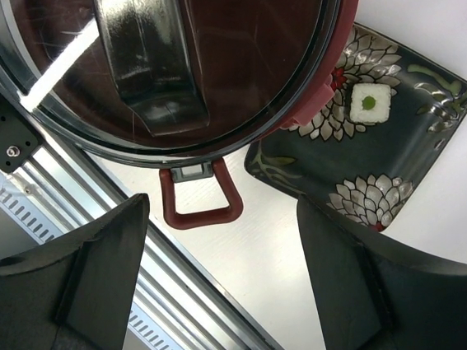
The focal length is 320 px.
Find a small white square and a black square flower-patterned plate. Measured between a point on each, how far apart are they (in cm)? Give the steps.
Small white square: at (371, 97), depth ≈ 33.5 cm
Black square flower-patterned plate: at (364, 167), depth ≈ 37.7 cm
Gap across the image ≈ 7.5 cm
Depth gap = 37.7 - 33.5 = 4.2 cm
Straight-line distance = √(gap across the image² + depth gap²) = √(7.5² + 4.2²) = 8.6 cm
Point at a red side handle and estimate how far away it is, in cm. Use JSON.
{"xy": [221, 216], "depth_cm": 15.4}
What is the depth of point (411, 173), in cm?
36.6
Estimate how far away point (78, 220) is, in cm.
42.4
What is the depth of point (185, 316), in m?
0.459
